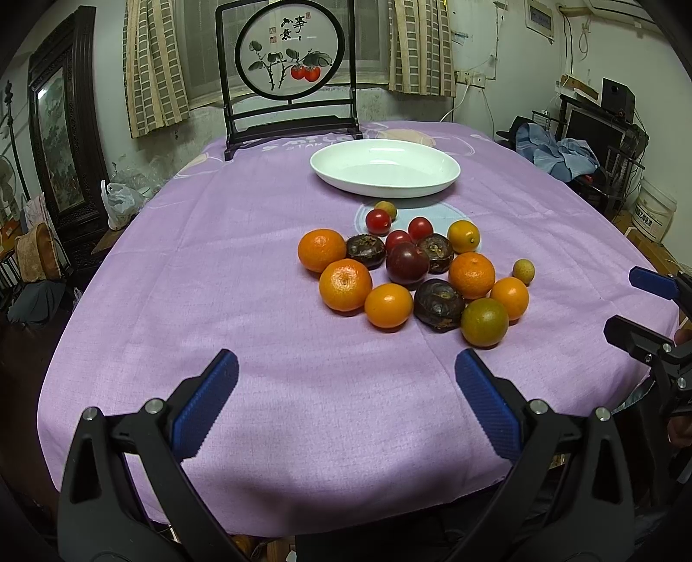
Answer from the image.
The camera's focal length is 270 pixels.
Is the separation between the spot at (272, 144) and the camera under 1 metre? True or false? True
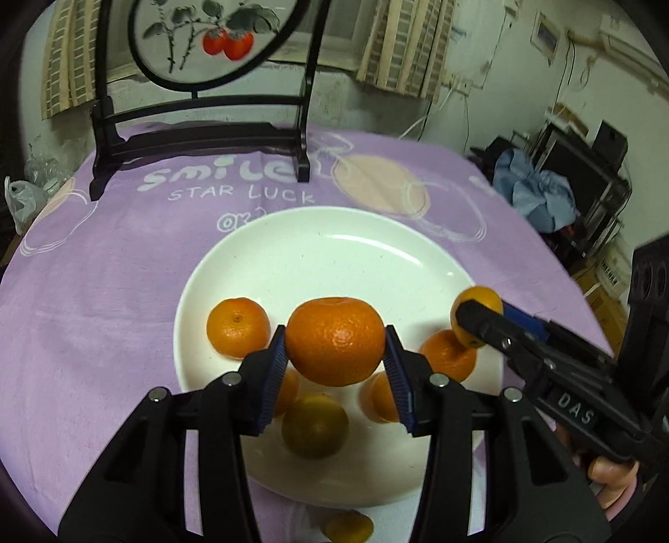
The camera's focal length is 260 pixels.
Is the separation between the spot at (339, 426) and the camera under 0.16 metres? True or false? True
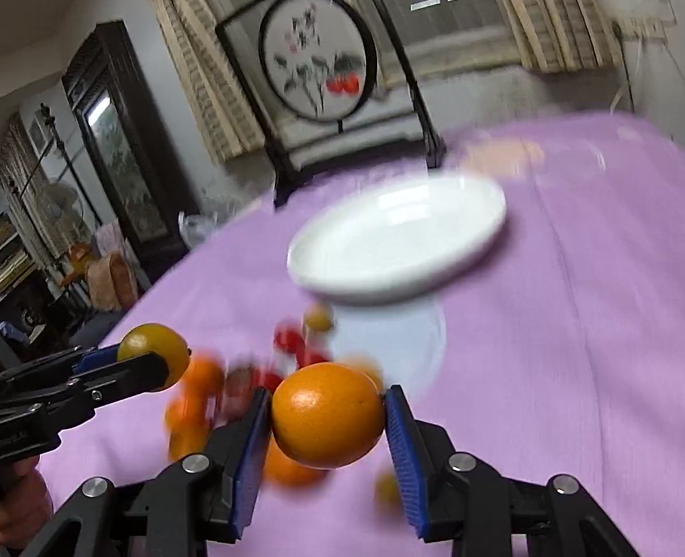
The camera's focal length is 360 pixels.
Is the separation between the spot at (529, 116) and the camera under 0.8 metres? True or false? False
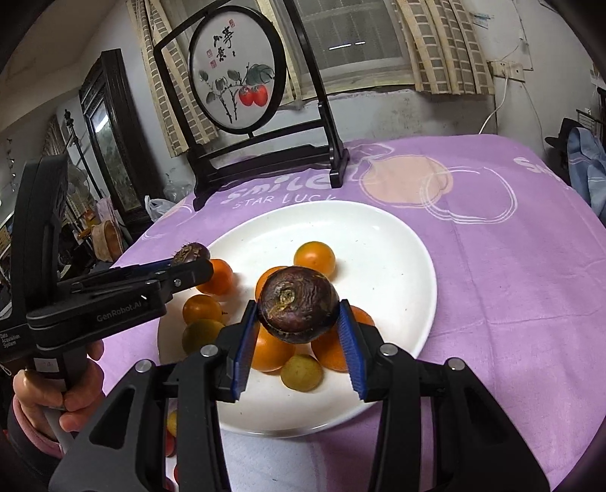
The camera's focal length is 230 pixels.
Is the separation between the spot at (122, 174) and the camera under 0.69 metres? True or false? False
